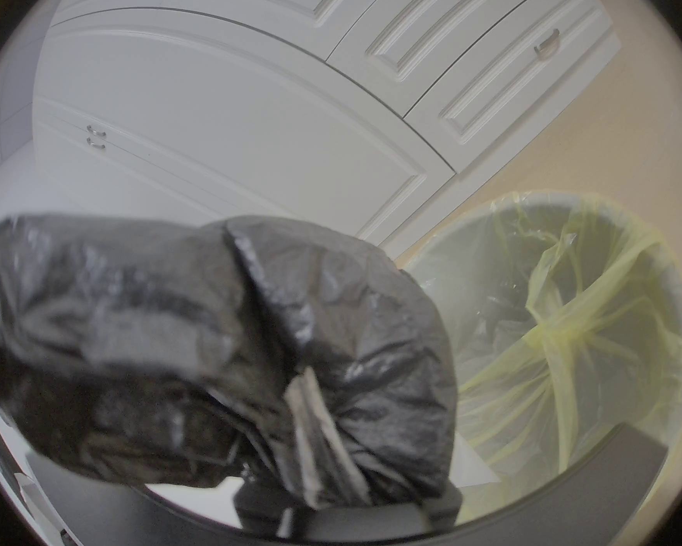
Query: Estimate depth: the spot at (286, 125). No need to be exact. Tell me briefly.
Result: The depth is 35 cm.
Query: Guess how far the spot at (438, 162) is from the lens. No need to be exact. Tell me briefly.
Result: It's about 39 cm away.
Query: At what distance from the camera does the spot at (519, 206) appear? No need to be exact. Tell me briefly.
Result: Looks like 11 cm.
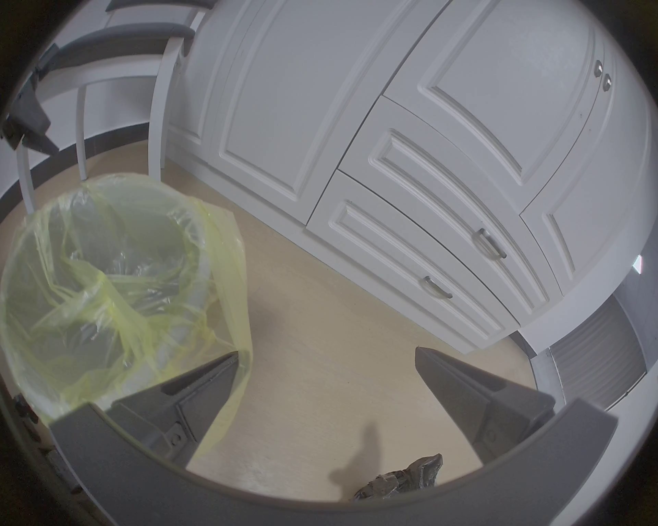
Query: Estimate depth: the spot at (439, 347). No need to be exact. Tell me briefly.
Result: The depth is 54 cm.
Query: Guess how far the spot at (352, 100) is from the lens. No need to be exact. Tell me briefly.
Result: It's about 28 cm away.
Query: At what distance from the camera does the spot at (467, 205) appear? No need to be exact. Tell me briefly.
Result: Looks like 31 cm.
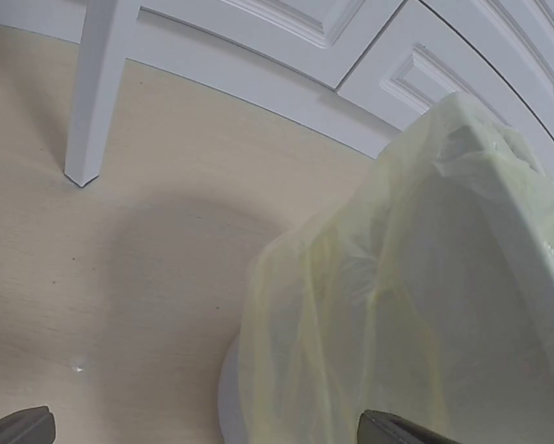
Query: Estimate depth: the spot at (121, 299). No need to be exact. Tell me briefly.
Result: The depth is 24 cm.
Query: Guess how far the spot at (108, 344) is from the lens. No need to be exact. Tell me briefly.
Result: It's about 22 cm away.
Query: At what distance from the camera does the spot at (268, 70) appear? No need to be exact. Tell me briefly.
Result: Looks like 49 cm.
